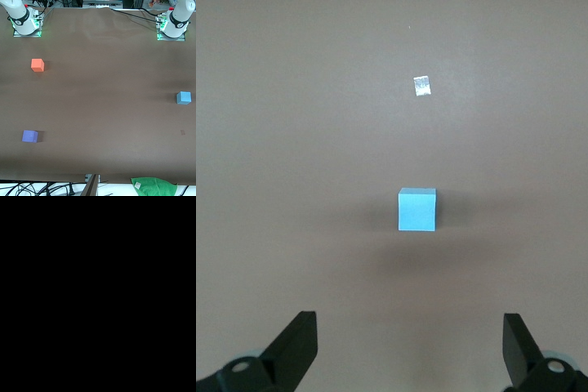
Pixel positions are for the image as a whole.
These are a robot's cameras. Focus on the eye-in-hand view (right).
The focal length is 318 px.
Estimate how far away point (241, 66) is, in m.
0.521
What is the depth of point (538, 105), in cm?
53.2
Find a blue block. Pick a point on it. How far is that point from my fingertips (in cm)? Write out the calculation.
Where the fingertips would meet: at (411, 319), depth ≈ 16.4 cm
Blue block: at (417, 209), depth ≈ 51.2 cm
Forward = object depth − fingertip depth = 51.2 − 16.4 = 34.8 cm
Right of the fingertips ≈ -1.3 cm
Down from the fingertips ≈ -4.6 cm
Straight-line distance = √(forward² + right² + down²) = √(34.8² + (-1.3)² + (-4.6)²) = 35.1 cm
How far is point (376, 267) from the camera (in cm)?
59.8
